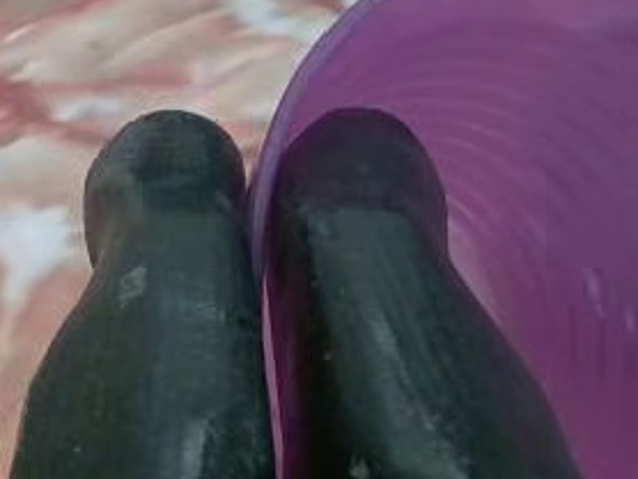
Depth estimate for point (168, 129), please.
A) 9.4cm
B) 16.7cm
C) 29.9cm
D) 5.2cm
A) 9.4cm
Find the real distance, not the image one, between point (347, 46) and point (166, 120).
2.2cm
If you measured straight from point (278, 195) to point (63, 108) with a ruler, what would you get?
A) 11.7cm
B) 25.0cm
B) 25.0cm
